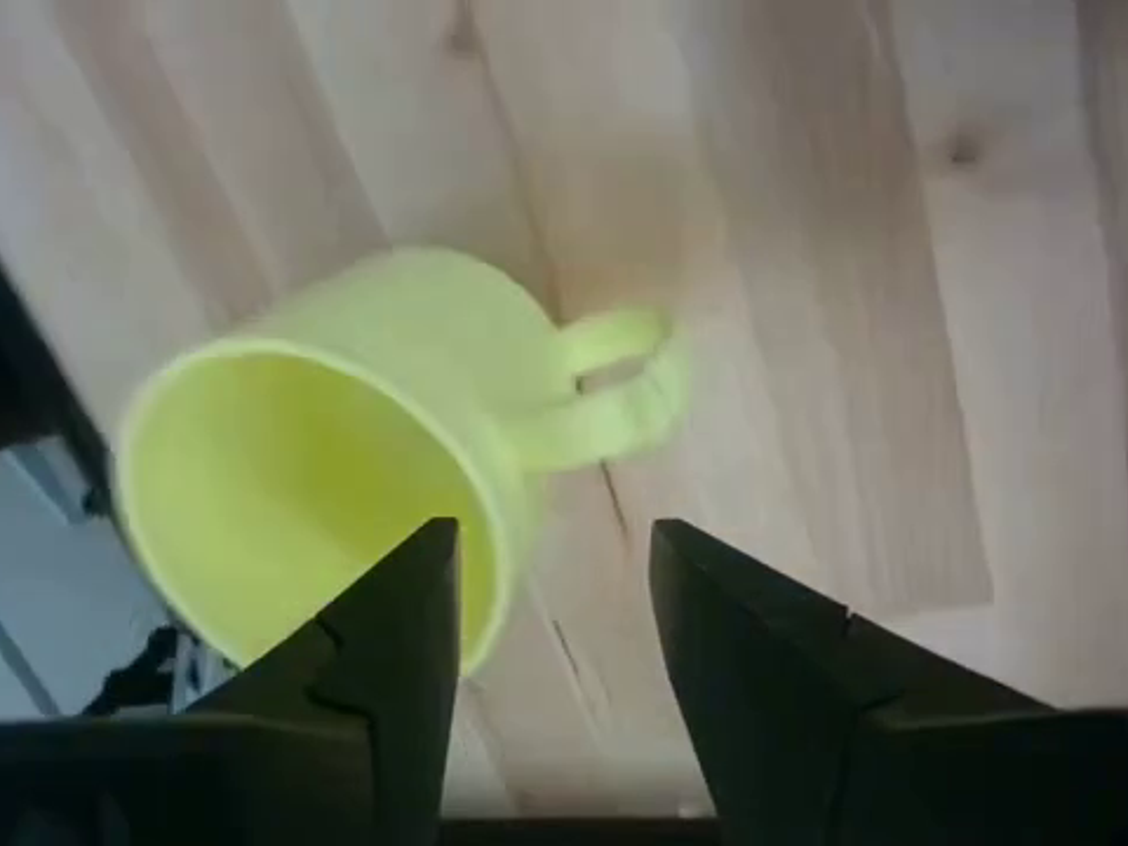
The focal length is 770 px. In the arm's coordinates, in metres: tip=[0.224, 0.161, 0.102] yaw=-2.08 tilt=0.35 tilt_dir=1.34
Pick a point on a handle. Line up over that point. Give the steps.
Handle: pixel (612, 421)
Where the gripper would land: (621, 447)
Offset right in the picture ~ -0.002 m
Offset up in the picture ~ 0.004 m
Picture right, in the arm's axes = (cos(yaw), sin(yaw)) = (cos(-2.08), sin(-2.08)) = (-0.487, -0.873)
Picture up, in the arm's axes = (-sin(yaw), cos(yaw)) = (0.873, -0.487)
Move = offset right * picture right + offset up * picture up = -0.002 * (-0.487, -0.873) + 0.004 * (0.873, -0.487) = (0.004, 0.000) m
New position = tip + move = (0.224, 0.161) + (0.004, 0.000) = (0.228, 0.161) m
Length of the move = sqrt(0.004**2 + 0.000**2) = 0.004 m
Lined up to begin with (within 0.02 m)? 0.004 < 0.02, so yes
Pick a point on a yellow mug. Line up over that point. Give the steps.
Yellow mug: pixel (377, 414)
Where the gripper would land: (621, 447)
Offset right in the picture ~ -0.072 m
Offset up in the picture ~ -0.023 m, after correcting for the viewing angle (in raw pixels, the point is above the landing spot)
Picture right, in the arm's axes = (cos(yaw), sin(yaw)) = (cos(-2.08), sin(-2.08)) = (-0.487, -0.873)
Picture up, in the arm's axes = (-sin(yaw), cos(yaw)) = (0.873, -0.487)
Move = offset right * picture right + offset up * picture up = -0.072 * (-0.487, -0.873) + (-0.023) * (0.873, -0.487) = (0.015, 0.074) m
New position = tip + move = (0.224, 0.161) + (0.015, 0.074) = (0.239, 0.235) m
Length of the move = sqrt(0.015**2 + 0.074**2) = 0.076 m
Lined up to begin with (within 0.02 m)? 0.076 >= 0.02, so no
